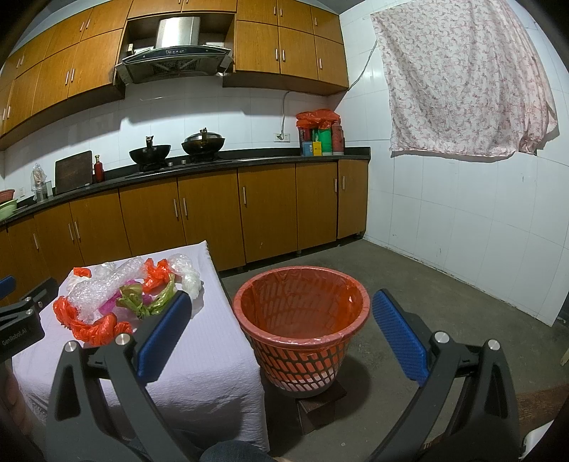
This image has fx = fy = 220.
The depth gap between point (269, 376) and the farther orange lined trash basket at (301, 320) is 0.153 m.
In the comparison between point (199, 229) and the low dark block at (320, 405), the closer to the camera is the low dark block at (320, 405).
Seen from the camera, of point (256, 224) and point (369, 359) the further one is point (256, 224).
